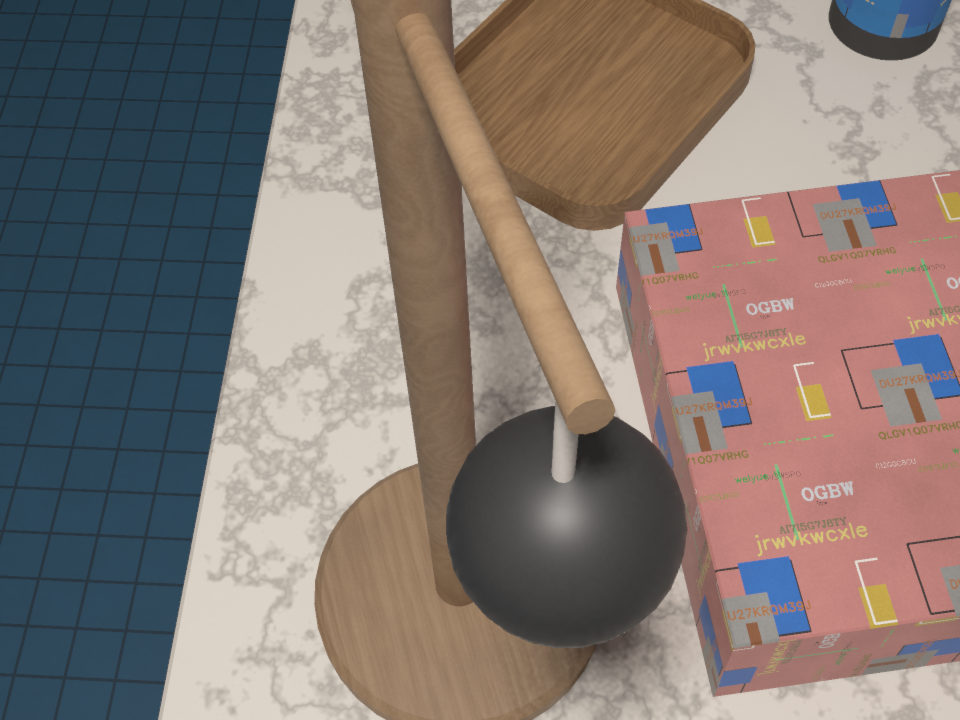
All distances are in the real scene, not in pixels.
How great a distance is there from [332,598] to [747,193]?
26.4 centimetres

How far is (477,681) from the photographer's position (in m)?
0.451

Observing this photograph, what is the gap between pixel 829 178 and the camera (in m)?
0.583

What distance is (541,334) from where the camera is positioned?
0.172 m

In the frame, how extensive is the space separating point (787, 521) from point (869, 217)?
0.139 m

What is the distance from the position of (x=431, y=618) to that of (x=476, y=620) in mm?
16

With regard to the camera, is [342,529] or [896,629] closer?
[896,629]

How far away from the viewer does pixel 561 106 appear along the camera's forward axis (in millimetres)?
606

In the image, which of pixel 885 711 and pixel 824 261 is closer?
pixel 885 711

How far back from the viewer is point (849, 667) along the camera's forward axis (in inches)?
17.77

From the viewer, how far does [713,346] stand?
0.474m

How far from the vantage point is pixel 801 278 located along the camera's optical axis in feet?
1.605

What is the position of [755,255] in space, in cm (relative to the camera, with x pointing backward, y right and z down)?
(-49.5, 10.7, -4.0)

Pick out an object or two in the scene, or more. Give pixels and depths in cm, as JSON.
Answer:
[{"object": "ball", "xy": [566, 533], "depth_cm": 19.3}]

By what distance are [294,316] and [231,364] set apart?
0.113 ft

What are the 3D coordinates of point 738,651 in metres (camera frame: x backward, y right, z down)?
(-0.418, 0.084, 0.095)

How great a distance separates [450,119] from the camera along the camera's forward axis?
0.203 metres
